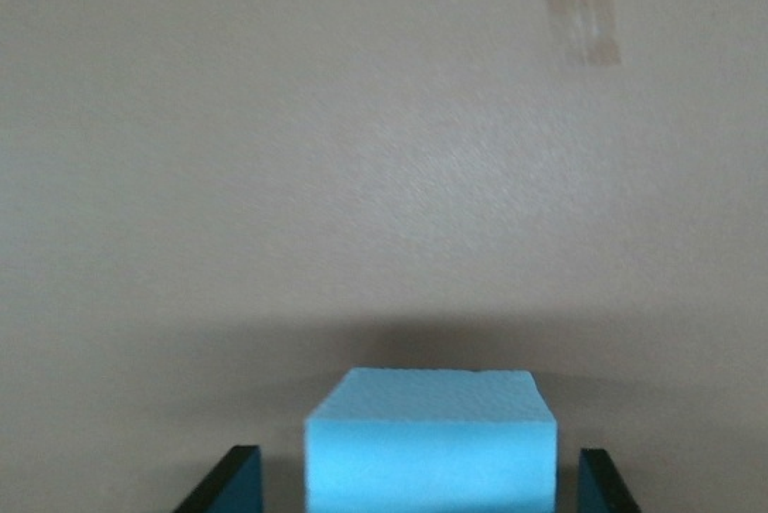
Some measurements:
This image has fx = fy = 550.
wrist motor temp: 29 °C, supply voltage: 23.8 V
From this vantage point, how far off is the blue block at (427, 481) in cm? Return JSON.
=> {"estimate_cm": 11.8}
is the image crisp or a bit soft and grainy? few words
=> A bit soft and grainy
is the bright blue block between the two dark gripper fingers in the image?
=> Yes, it's between them
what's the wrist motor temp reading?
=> 29 °C
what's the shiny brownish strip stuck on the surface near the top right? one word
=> Tape
